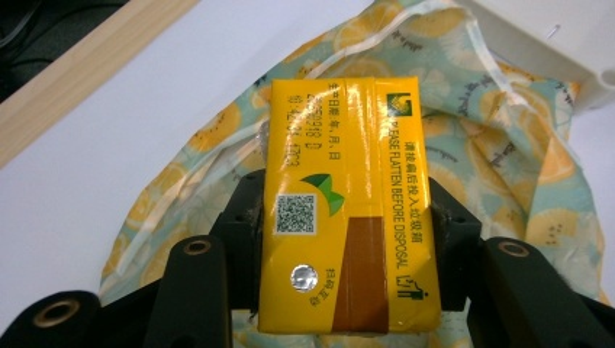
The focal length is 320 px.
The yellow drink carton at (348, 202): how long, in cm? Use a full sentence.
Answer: Physically, the yellow drink carton at (348, 202) is about 6.6 centimeters in length.
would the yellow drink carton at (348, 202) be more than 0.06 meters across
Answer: No
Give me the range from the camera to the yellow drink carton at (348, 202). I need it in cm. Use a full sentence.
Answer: In camera coordinates, the yellow drink carton at (348, 202) has a depth of 8.0 centimeters.
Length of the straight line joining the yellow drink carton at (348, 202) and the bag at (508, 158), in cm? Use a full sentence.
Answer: The bag at (508, 158) lies at a distance from the yellow drink carton at (348, 202) of about 15.9 centimeters.
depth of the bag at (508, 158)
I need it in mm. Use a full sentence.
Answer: Looking through the camera, the bag at (508, 158) is about 191 millimeters away.
